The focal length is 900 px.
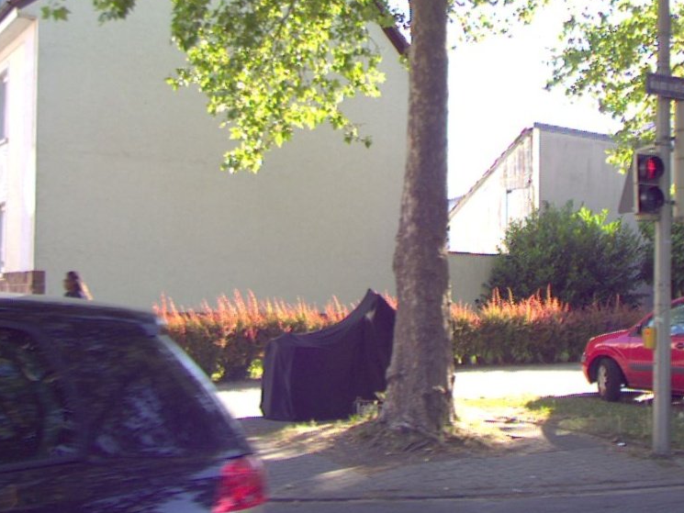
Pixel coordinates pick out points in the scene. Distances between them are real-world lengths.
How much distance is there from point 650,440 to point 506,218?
18.9 metres

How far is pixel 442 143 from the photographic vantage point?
973 cm

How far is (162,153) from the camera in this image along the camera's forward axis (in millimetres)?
20486

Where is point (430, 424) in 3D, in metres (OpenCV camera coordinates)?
(0.86, 1.58, 8.79)

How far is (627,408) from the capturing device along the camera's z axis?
1020 cm

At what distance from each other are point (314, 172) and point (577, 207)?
753 cm

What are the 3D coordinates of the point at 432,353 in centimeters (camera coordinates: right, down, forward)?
(94, 96, 924)

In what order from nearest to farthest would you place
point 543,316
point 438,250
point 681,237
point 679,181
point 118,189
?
point 679,181, point 438,250, point 543,316, point 118,189, point 681,237

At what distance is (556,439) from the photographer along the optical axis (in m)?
8.75

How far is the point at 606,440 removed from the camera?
874cm

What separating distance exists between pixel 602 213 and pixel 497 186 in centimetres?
356

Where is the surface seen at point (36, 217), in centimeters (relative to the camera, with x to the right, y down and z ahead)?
(-635, -77, 1892)

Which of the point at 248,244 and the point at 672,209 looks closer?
the point at 672,209

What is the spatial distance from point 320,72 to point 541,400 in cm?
564

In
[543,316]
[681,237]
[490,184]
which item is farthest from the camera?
[490,184]

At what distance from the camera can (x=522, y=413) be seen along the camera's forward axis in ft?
33.9

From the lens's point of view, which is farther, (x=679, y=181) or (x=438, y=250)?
(x=438, y=250)

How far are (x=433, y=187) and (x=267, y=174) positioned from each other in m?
12.7

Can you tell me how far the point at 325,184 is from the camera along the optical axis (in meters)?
22.9

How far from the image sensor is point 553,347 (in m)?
18.7

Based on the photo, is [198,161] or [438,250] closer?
[438,250]

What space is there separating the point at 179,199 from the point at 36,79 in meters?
3.90

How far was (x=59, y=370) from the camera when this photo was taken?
2.55m
